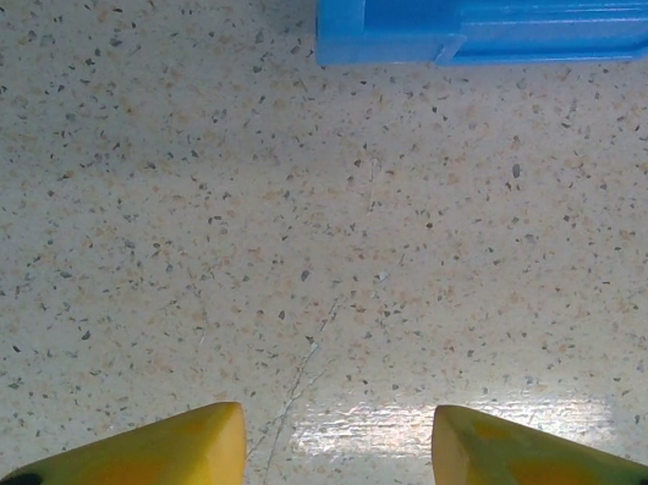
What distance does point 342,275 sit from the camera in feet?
0.633

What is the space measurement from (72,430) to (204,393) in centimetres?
5.7

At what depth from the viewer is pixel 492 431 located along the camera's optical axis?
0.248ft

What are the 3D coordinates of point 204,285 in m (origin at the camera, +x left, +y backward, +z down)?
(0.048, -0.191, 0.017)

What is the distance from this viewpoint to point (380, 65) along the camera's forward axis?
0.605 ft

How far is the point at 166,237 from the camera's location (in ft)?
0.619

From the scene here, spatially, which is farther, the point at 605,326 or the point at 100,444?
the point at 605,326

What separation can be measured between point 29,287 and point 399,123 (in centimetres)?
16.0

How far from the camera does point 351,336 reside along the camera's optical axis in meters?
0.196

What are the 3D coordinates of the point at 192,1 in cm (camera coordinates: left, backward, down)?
(4.9, -17.9, -9.0)

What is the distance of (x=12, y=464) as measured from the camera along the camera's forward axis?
196 mm

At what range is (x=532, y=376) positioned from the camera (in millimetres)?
201

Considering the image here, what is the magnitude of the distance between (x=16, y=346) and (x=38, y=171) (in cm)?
7.1

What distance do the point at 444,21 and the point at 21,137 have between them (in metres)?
0.158

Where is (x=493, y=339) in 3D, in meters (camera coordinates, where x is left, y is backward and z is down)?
(-0.072, -0.198, 0.041)

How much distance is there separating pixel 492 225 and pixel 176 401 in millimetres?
149

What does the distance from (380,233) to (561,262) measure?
7.7 centimetres

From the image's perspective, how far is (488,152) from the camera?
0.623 ft

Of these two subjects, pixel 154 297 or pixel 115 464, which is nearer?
pixel 115 464

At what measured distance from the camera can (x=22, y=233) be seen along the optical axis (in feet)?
0.611

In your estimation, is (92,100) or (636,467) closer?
(636,467)
